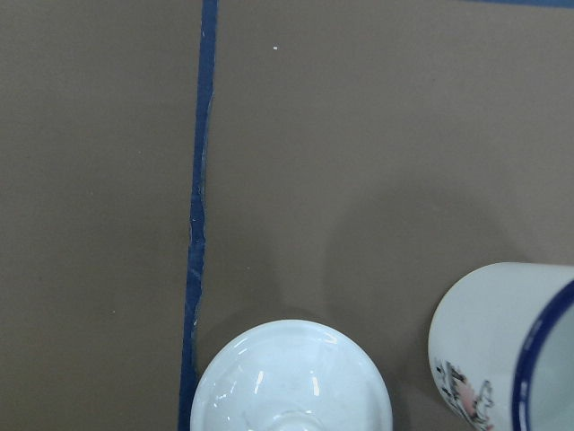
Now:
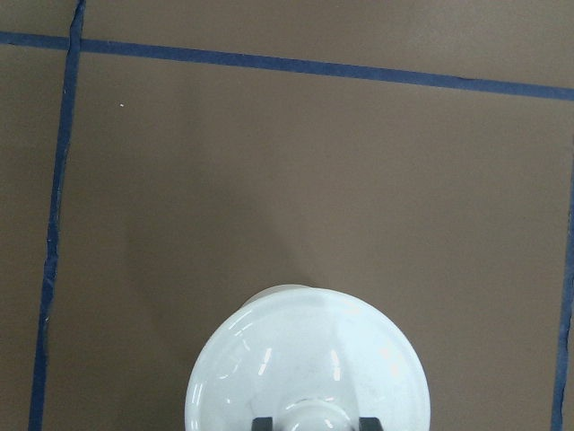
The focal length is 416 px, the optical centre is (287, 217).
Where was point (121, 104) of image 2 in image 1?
[274, 47]
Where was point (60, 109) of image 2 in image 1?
[199, 56]
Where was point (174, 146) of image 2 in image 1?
[343, 95]
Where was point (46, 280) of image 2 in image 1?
[191, 272]
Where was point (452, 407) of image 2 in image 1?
out of view
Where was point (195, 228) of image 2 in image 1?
[376, 196]
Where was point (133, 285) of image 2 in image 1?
[303, 272]
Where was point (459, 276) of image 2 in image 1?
out of view
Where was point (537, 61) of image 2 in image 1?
out of view
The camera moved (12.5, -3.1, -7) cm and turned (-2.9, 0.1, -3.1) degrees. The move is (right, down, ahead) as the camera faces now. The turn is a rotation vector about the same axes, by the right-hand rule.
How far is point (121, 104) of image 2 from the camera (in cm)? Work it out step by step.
In image 1: (274, 47)
Lens distortion: small
Without the rotation = (274, 47) rotated by (2.9, -0.1, 3.1) degrees = (283, 21)
Disparity in x = 283 - 121 = 162 px
Pixels from centre = 283 - 287 = -4 px
Depth = (focal length · move right - pixels from centre · move ahead) / disparity = (416 · 12.5 - (-4) · (-7)) / 162 = (5200 - 28) / 162 = 5172 / 162 = 31.9 cm
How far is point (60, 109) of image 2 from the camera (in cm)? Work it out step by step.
In image 1: (199, 56)
Lens distortion: small
Without the rotation = (199, 56) rotated by (2.9, -0.1, 3.1) degrees = (206, 27)
Disparity in x = 206 - 60 = 146 px
Pixels from centre = 206 - 287 = -81 px
Depth = (focal length · move right - pixels from centre · move ahead) / disparity = (416 · 12.5 - (-81) · (-7)) / 146 = (5200 - 567) / 146 = 4633 / 146 = 31.7 cm
